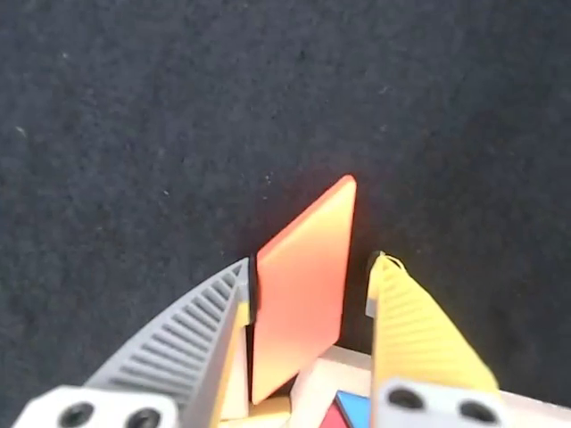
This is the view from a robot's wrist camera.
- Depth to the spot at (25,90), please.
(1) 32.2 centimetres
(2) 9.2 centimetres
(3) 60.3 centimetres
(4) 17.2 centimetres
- 2
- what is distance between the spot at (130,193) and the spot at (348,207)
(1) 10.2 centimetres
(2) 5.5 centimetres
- 2
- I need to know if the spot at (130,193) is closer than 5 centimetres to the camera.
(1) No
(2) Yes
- 1
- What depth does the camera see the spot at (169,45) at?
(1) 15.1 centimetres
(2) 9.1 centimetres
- 2
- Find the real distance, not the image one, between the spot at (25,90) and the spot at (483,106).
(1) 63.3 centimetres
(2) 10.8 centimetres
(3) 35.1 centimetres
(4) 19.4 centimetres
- 2
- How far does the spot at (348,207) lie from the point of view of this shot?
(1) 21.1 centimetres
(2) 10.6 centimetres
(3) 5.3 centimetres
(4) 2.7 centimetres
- 2
